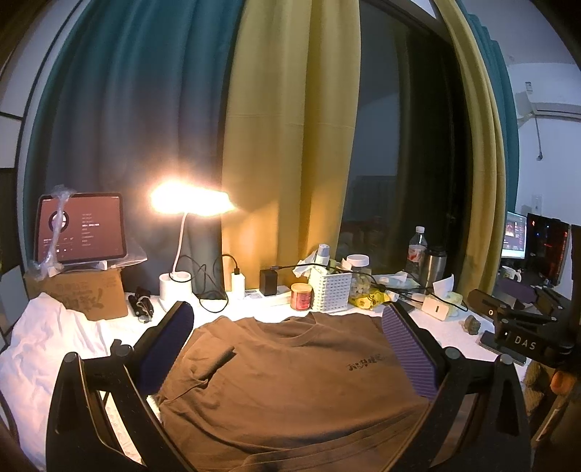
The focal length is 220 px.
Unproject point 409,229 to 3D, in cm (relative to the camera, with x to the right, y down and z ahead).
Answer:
(65.2, -5.9, 108.4)

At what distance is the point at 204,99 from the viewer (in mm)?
425

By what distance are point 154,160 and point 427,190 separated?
1.205m

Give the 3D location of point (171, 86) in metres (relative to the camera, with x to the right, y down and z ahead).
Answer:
(-0.261, -0.346, 0.361)

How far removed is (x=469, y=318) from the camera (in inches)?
17.09

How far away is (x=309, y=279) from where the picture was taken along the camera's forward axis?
619 mm

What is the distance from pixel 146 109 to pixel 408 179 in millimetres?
1189

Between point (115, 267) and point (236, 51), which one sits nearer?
point (115, 267)

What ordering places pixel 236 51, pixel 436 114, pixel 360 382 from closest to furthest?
1. pixel 360 382
2. pixel 236 51
3. pixel 436 114

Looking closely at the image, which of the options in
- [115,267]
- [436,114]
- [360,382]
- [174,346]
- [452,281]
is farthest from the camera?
[436,114]

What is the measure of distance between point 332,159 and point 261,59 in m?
0.326

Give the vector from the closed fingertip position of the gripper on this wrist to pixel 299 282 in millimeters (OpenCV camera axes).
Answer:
(33, 91, 530)

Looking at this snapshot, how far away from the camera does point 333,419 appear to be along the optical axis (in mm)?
248

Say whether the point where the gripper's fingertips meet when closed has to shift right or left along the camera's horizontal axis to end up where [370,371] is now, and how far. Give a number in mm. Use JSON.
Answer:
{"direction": "right", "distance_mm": 155}

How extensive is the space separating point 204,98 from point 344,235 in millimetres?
793

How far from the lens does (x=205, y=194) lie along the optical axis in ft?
1.352

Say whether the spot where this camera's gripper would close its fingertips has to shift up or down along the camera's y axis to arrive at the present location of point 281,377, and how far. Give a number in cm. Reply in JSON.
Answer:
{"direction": "down", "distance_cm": 20.3}

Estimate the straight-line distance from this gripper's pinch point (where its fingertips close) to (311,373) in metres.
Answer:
0.301

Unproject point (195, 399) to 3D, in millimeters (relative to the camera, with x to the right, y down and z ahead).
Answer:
(-141, 242, 255)

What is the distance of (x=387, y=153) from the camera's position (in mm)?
1041

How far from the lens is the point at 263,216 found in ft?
1.847

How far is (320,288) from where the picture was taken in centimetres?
56.0

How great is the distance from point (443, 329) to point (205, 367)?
569 millimetres

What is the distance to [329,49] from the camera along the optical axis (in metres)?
0.437

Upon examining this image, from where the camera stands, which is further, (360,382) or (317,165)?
(317,165)

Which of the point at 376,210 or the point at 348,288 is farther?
the point at 376,210

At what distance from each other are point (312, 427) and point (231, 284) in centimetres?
43.5
